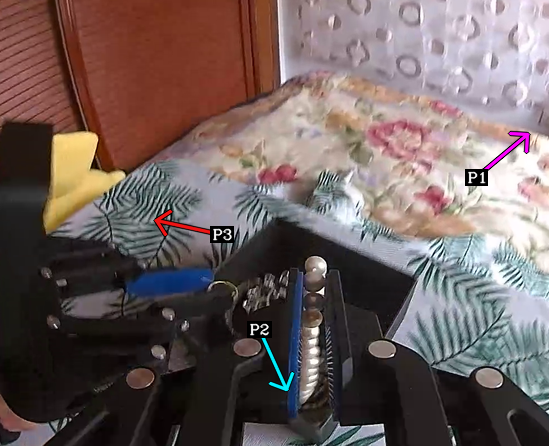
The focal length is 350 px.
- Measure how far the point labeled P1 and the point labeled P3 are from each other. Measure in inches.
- 49.2 in
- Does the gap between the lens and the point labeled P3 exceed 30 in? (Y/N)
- N
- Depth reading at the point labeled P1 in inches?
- 38.6 in
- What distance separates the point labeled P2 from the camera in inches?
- 2.9 in
